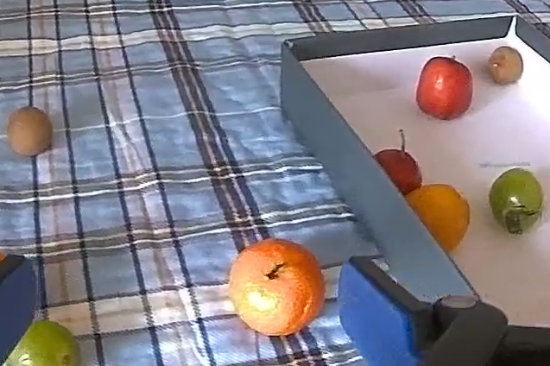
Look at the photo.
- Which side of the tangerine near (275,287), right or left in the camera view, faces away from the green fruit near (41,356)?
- right
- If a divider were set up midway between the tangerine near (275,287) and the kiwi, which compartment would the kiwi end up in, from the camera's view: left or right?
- left
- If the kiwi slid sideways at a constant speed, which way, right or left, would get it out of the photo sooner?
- left
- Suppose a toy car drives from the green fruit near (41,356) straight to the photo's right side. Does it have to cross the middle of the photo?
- yes
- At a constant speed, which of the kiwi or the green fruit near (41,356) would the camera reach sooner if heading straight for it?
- the green fruit
